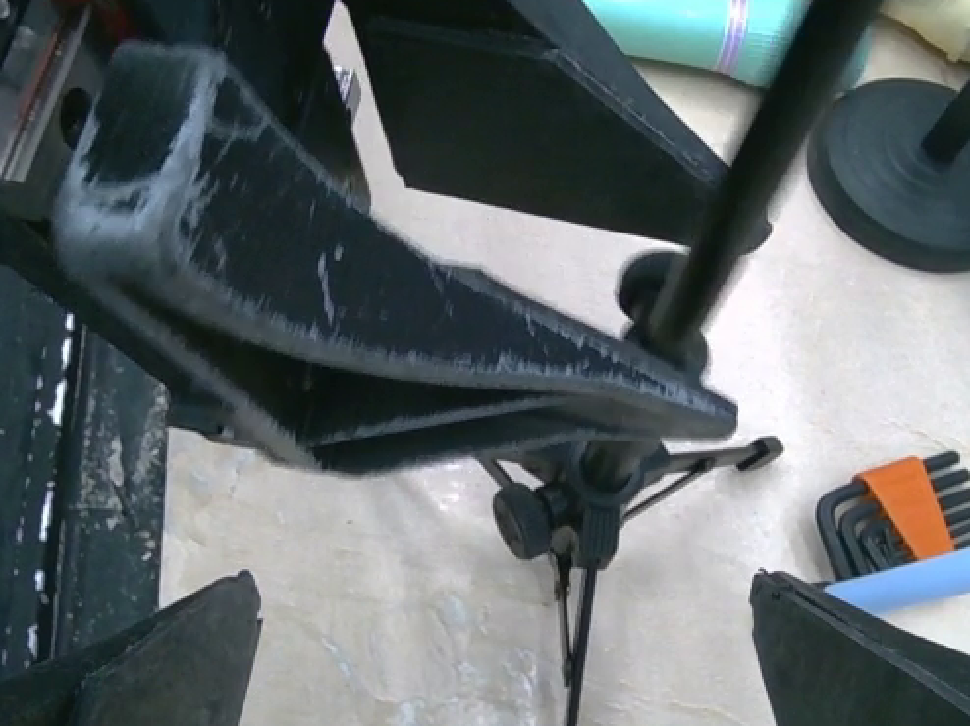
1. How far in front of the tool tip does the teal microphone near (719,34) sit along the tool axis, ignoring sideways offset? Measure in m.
0.332 metres
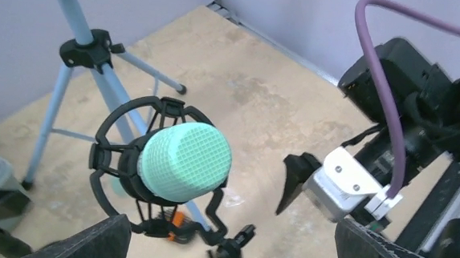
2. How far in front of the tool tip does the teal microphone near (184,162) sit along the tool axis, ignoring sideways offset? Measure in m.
0.038 metres
